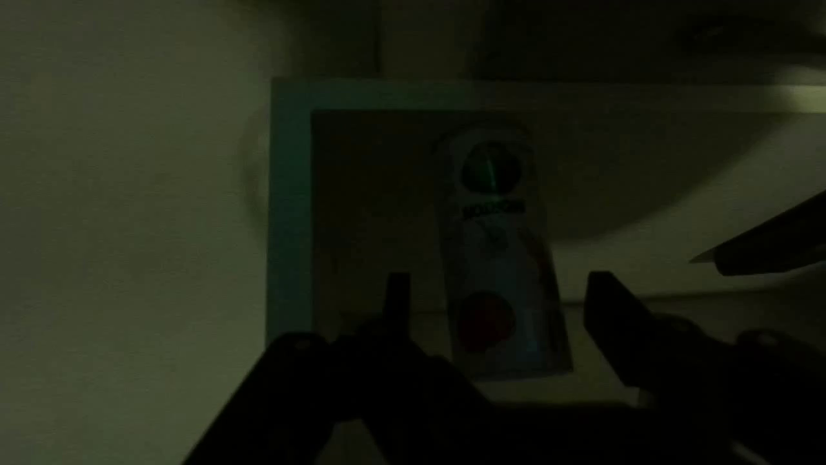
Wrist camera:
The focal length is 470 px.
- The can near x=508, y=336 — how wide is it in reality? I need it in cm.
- Around 3.6 centimetres.
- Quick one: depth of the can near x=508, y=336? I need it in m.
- Around 0.149 metres.
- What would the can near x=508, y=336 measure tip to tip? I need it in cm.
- Around 8.9 centimetres.
